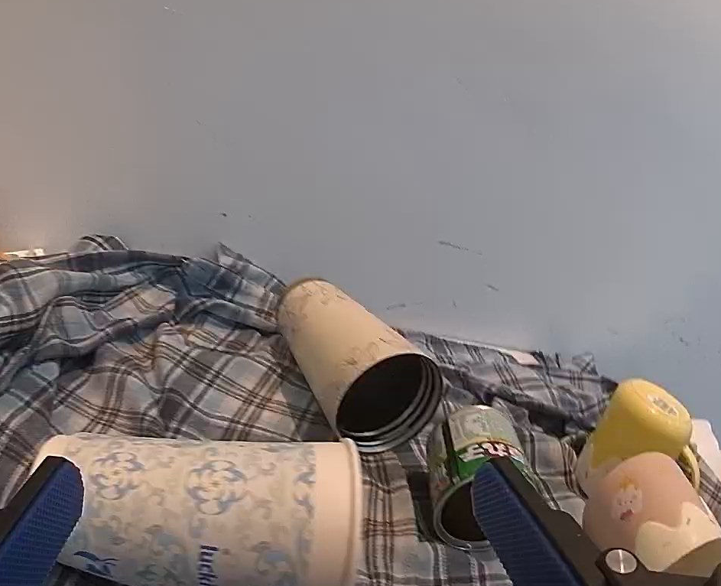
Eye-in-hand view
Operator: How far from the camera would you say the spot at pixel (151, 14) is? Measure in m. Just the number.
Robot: 0.371
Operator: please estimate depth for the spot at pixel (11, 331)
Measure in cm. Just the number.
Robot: 22.9
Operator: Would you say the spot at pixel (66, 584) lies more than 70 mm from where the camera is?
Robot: Yes.
